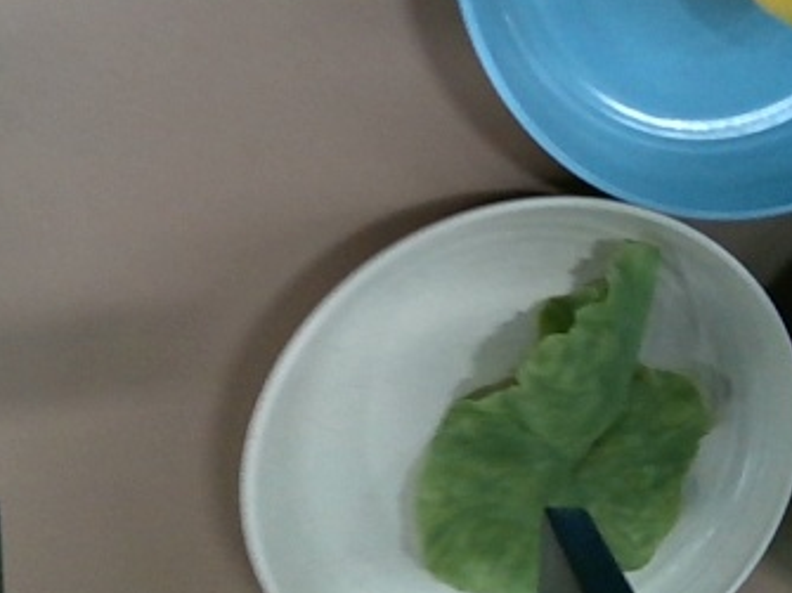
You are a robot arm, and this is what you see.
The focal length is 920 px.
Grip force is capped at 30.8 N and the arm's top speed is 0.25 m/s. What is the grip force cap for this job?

30.8 N

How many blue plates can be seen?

There is one blue plate.

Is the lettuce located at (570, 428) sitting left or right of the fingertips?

right

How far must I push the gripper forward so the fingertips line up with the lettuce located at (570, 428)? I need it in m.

0.138

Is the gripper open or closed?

Can't tell from this view

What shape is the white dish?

The white dish is round.

